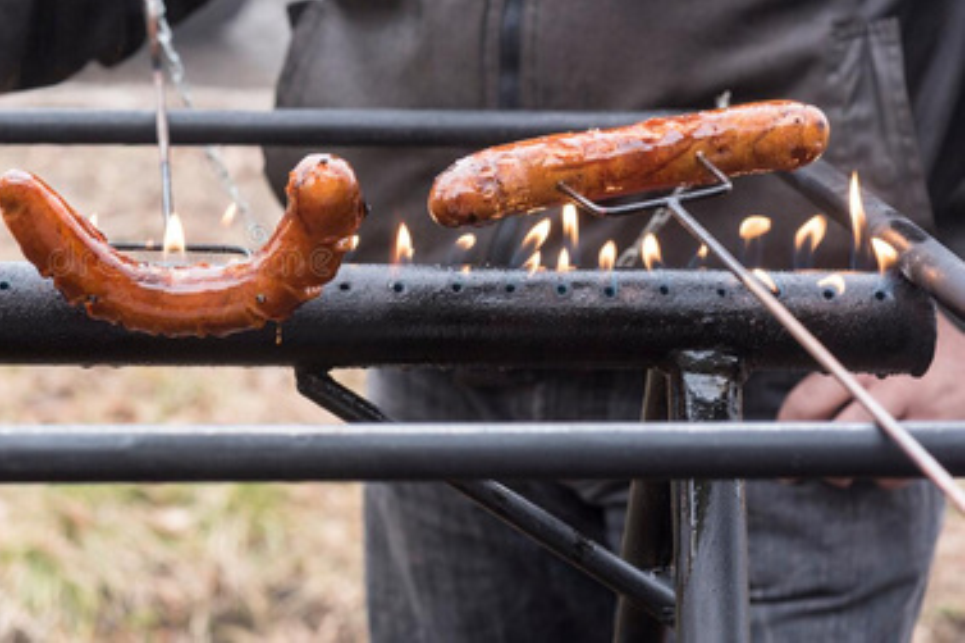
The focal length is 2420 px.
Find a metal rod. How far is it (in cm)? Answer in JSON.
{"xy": [515, 511], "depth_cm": 97.3}
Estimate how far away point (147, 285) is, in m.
0.89
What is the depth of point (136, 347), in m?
0.91
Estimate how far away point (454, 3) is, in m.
1.18
